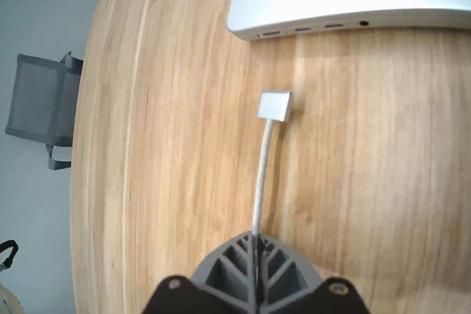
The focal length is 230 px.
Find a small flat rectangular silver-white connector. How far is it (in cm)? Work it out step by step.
Location: (274, 105)
Edge pixels: (272, 120), (277, 91)
Size in pixels = sqrt((277 - 272)^2 + (120 - 91)^2) = 29 px
Real size: about 1.3 cm
Distance = focal length * real size / size in pixels = 230 * 1.3 / 29 = 10.3 cm
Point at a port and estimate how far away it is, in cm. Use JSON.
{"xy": [271, 34], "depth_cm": 11.3}
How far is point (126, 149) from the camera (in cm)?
23.9
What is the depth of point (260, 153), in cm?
12.5
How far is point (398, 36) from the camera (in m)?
0.083
